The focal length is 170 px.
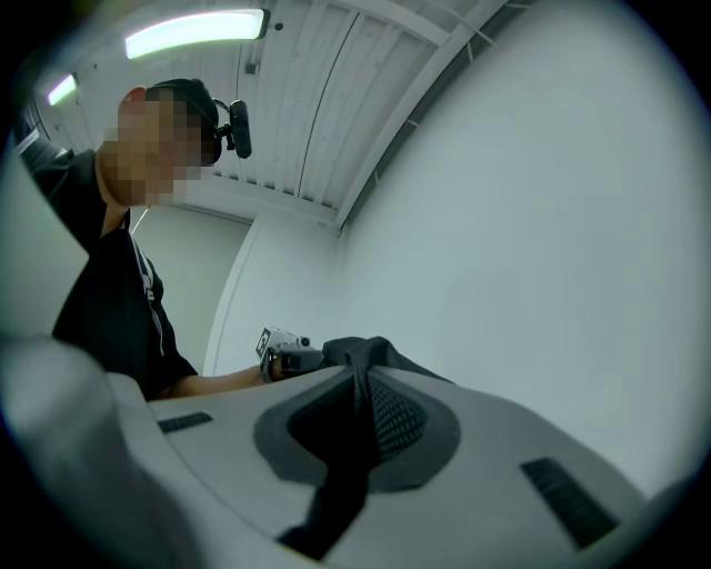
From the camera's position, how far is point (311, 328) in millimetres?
1531

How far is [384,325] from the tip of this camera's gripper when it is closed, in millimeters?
609

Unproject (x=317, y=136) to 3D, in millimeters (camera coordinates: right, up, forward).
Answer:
(-370, 1251, 1128)

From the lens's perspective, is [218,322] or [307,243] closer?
[218,322]

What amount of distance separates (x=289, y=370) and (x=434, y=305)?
0.420 m

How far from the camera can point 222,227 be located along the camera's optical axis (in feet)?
5.117

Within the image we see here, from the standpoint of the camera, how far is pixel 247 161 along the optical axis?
1.320m

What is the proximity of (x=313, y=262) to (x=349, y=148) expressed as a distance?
1160 mm

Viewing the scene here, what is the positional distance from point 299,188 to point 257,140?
665mm

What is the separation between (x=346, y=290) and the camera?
1316 millimetres

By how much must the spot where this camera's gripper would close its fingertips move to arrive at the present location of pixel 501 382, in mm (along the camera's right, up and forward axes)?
(283, -142, 136)

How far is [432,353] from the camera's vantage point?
428 mm

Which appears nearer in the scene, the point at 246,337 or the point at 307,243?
the point at 246,337

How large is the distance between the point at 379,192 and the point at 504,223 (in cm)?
113.7

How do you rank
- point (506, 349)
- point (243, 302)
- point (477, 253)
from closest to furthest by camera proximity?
point (506, 349)
point (477, 253)
point (243, 302)

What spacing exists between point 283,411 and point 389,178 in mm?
1415

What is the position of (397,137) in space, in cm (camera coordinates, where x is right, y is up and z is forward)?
(29.3, 118.1, 108.4)

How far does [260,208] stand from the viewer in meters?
1.646

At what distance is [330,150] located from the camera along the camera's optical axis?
1.253 meters

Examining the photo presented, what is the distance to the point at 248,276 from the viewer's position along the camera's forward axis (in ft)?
4.699

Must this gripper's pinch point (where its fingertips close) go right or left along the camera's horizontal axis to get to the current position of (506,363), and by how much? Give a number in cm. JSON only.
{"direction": "right", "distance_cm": 29.2}

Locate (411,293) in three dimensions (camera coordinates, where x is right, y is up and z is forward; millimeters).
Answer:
(184, -38, 591)

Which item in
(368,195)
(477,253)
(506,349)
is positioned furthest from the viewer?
(368,195)

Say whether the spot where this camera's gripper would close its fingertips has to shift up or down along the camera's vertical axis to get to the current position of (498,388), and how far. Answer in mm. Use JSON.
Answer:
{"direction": "down", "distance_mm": 155}

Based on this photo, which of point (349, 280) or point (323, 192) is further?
point (323, 192)

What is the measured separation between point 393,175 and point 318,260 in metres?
1.121

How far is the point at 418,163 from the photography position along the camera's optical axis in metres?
0.791
